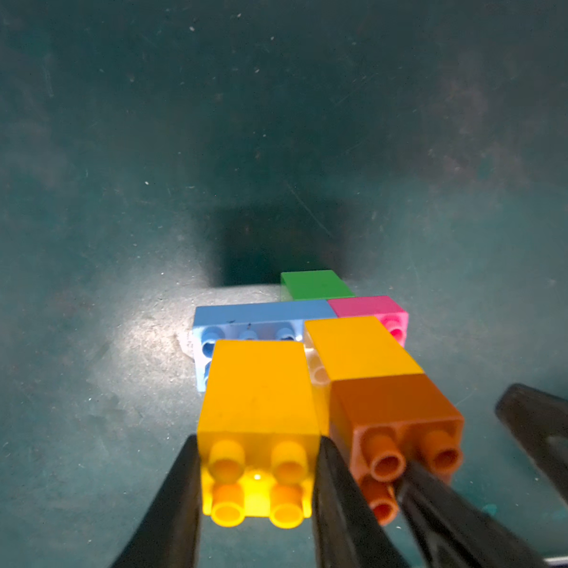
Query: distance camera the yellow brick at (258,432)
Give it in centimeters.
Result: 8.0 cm
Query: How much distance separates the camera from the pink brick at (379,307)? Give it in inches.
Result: 5.4 in
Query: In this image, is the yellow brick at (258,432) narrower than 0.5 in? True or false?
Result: false
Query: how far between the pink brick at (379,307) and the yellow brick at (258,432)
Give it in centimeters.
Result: 8.2 cm
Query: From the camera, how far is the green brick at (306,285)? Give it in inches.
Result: 6.5 in
